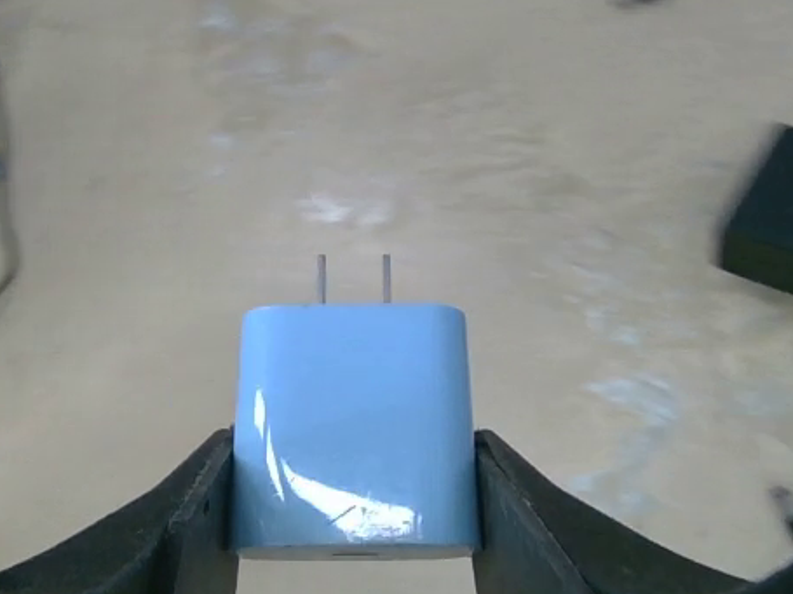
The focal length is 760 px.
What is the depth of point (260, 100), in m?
0.375
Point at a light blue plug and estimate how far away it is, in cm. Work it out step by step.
Position in the image: (356, 453)
Edge pixels: (355, 305), (355, 556)
Size in pixels = 556 - 305 = 251 px
Real size: about 4.2 cm
Depth = focal length * real size / size in pixels = 760 * 4.2 / 251 = 12.7 cm
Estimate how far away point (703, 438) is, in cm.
27.0
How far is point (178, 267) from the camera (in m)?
0.373
